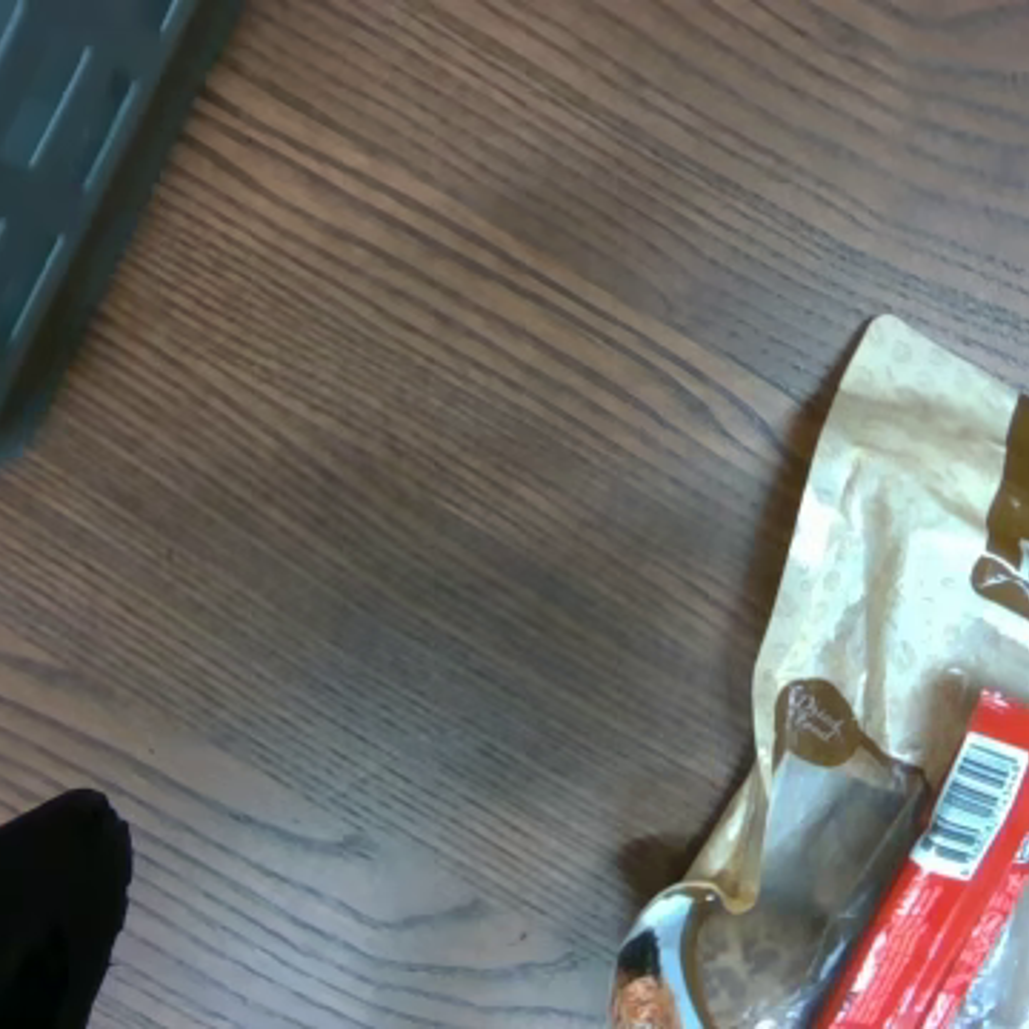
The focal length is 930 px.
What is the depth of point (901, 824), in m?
0.222
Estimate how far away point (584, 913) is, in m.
0.259
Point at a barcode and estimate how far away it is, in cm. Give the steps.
Position in the image: (990, 767)
Opposite edges: (941, 873), (1003, 741)
Span in the image = sqrt((1003 - 941)^2 + (873 - 741)^2) = 146 px
True span ≈ 3.3 cm
Depth = focal length * true span / span in the image = 930 * 3.3 / 146 = 21.0 cm
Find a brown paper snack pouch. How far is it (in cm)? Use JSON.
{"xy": [1013, 567], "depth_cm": 21.2}
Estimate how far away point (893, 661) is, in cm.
22.0
